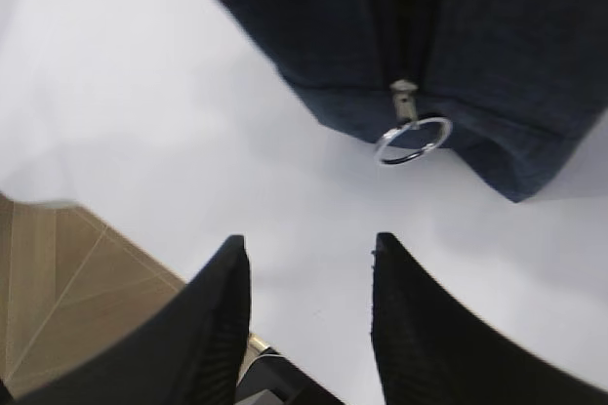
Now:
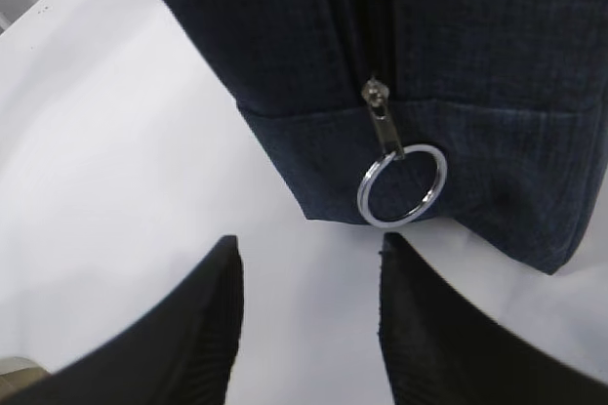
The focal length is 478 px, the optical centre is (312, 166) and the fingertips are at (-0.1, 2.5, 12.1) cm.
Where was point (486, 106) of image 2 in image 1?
[495, 115]
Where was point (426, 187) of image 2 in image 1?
[429, 139]
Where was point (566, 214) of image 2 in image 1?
[536, 182]
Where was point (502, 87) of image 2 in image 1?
[510, 109]
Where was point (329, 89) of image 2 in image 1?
[362, 78]
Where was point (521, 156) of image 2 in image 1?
[514, 148]
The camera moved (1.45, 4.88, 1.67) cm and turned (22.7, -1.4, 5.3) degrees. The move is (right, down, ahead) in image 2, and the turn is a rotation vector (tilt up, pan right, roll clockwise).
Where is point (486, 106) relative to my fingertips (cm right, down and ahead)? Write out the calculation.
Same point in image 1: (495, 115)
Lens distortion: small
Without the rotation = (495, 115) rotated by (-22.7, 1.4, -5.3) degrees = (518, 290)
Parallax in y = 290 − 106 = 184 px
Pixels from centre = 290 − 166 = 124 px
Depth = (focal length × move down − pixels from centre × move ahead) ÷ parallax = (478 × 4.88 − 124 × 1.67) ÷ 184 = (2332.64 − 207.08) ÷ 184 = 2125.56 ÷ 184 = 11.6 cm
Right of the camera = (x − centre x) × depth ÷ focal length = (486 − 312) × 11.6 ÷ 478 = 4.2 cm
Down from the camera = (y − centre y) × depth ÷ focal length = (106 − 166) × 11.6 ÷ 478 = -1.5 cm
Offset = (right, down, depth) − fingertips = (4.2, -1.5, 11.6) − (-0.1, 2.5, 12.1) = (4.3, -4.0, -0.5) cm
Would the fingertips close on that exact spot? no
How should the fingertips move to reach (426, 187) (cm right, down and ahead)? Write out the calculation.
Same point in image 1: (429, 139)
Lens distortion: small
Without the rotation = (429, 139) rotated by (-22.7, 1.4, -5.3) degrees = (454, 323)
Parallax in y = 323 − 187 = 136 px
Pixels from centre = 323 − 166 = 157 px
Depth = (focal length × move down − pixels from centre × move ahead) ÷ parallax = (478 × 4.88 − 157 × 1.67) ÷ 136 = (2332.64 − 262.19) ÷ 136 = 2070.45 ÷ 136 = 15.2 cm
Right of the camera = (x − centre x) × depth ÷ focal length = (426 − 312) × 15.2 ÷ 478 = 3.6 cm
Down from the camera = (y − centre y) × depth ÷ focal length = (187 − 166) × 15.2 ÷ 478 = 0.7 cm
Offset = (right, down, depth) − fingertips = (3.6, 0.7, 15.2) − (-0.1, 2.5, 12.1) = (3.7, -1.8, 3.1) cm
Would the fingertips close on that exact spot? no
